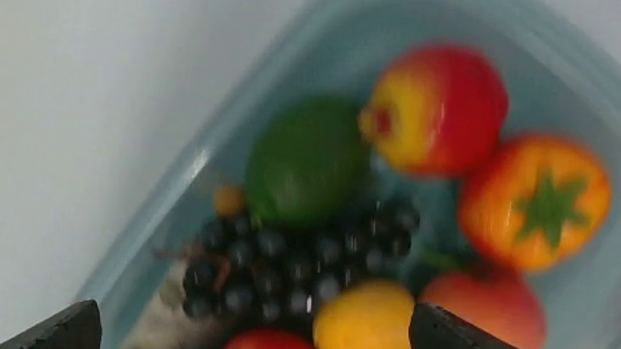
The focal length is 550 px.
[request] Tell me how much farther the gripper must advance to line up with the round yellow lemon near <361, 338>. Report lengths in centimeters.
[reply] 7.3 cm
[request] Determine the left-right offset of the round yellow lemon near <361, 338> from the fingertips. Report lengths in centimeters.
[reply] right: 5.9 cm
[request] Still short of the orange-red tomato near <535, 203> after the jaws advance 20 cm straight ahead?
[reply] no
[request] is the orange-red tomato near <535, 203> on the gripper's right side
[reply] yes
